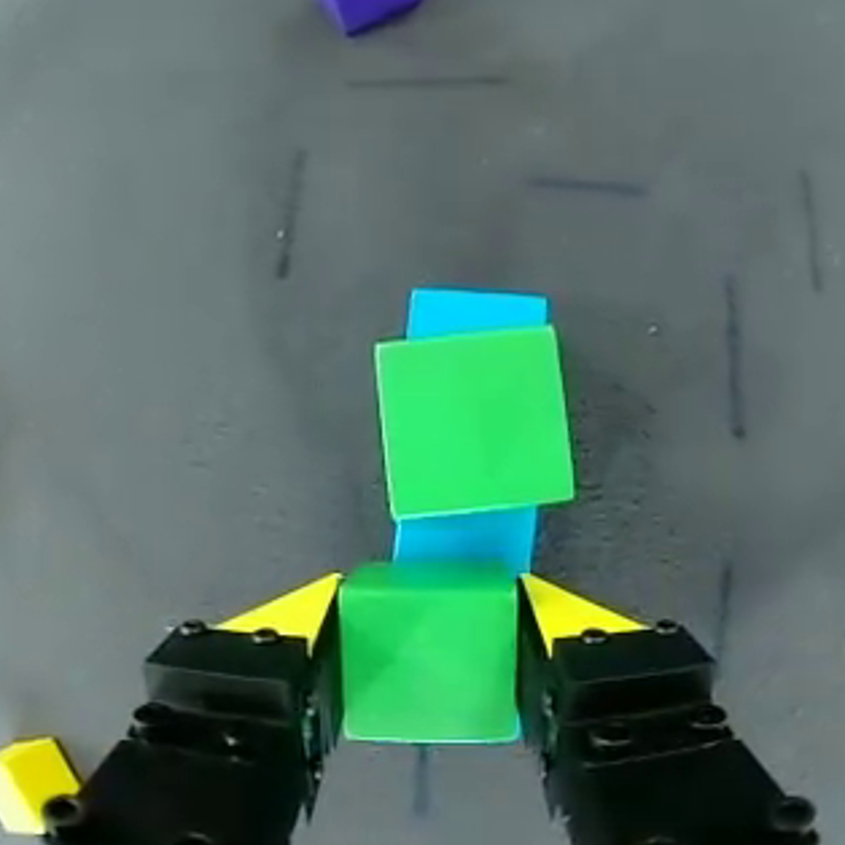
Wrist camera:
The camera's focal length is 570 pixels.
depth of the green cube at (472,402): 0.093 m.
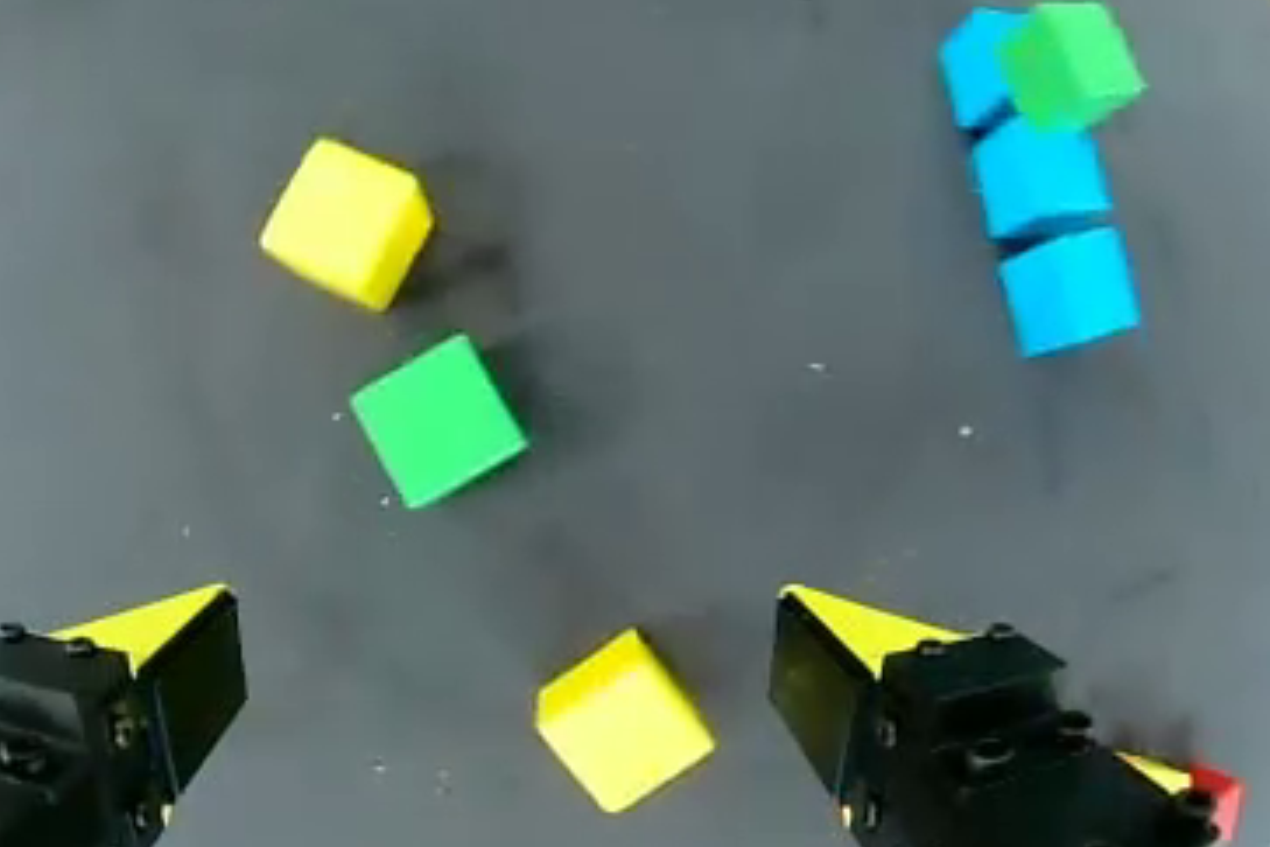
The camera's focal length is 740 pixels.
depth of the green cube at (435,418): 0.163 m.
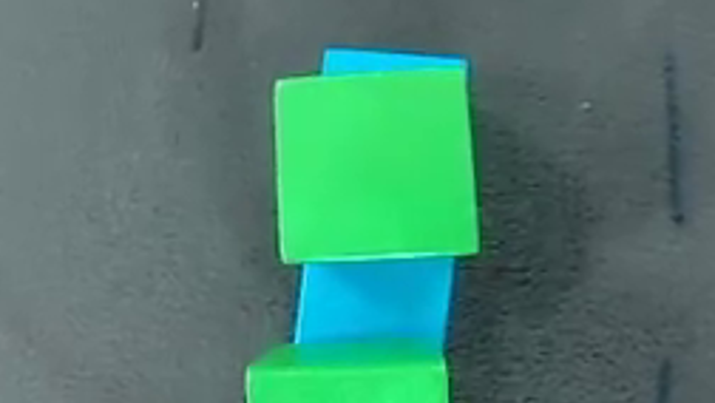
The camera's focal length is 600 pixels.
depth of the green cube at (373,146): 0.092 m.
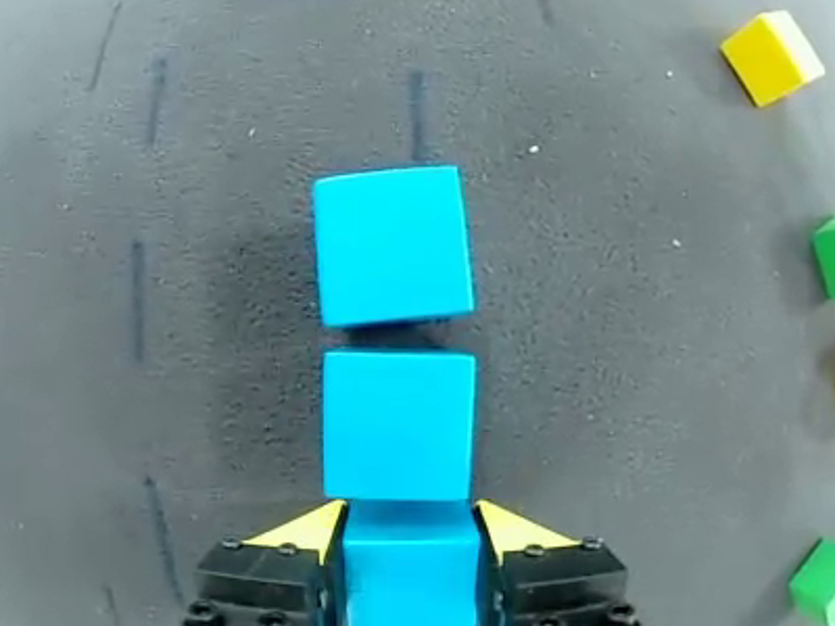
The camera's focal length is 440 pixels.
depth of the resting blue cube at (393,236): 0.083 m.
